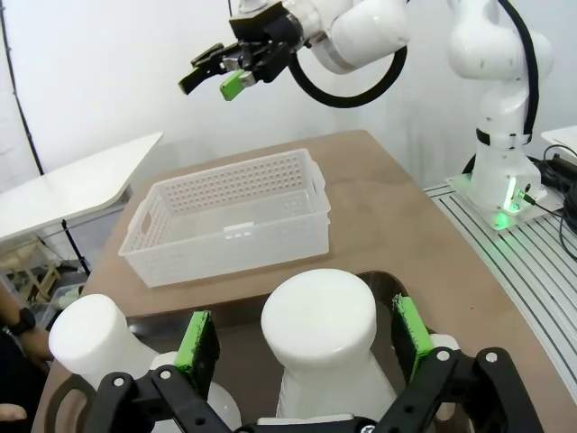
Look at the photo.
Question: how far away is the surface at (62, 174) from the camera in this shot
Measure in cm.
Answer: 107.9 cm

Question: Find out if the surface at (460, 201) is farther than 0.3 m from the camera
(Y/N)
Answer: Y

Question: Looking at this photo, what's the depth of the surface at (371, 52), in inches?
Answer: 17.0 in

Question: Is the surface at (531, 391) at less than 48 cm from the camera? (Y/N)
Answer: Y

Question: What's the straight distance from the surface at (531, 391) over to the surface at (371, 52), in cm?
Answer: 47.7 cm

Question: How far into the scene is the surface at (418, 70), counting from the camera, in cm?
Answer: 121.3 cm

